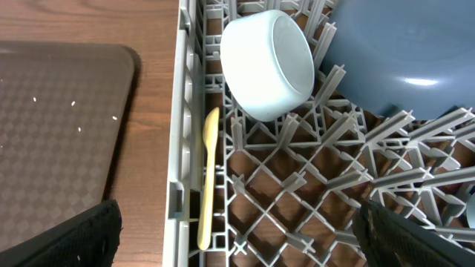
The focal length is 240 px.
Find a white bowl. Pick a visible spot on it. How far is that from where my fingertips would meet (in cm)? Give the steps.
Where the fingertips would meet: at (234, 220), depth ≈ 9.5 cm
White bowl: at (266, 55), depth ≈ 21.0 cm
Ahead = object depth − fingertip depth = 21.0 − 9.5 = 11.5 cm
Right of the fingertips ≈ 2.7 cm
Down from the fingertips ≈ -10.2 cm
Straight-line distance = √(ahead² + right² + down²) = √(11.5² + 2.7² + (-10.2)²) = 15.6 cm
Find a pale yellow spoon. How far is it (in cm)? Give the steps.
Location: (211, 122)
Edge pixels: (202, 249), (212, 110)
Size in the image = √((212 − 202)² + (249 − 110)²) = 139 px
True size ≈ 15.2 cm
Depth = focal length × true size ÷ size in the image = 240 × 15.2 ÷ 139 = 26.2 cm
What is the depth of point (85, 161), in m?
0.308
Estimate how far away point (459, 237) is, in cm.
24.1
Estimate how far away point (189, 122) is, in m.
0.250
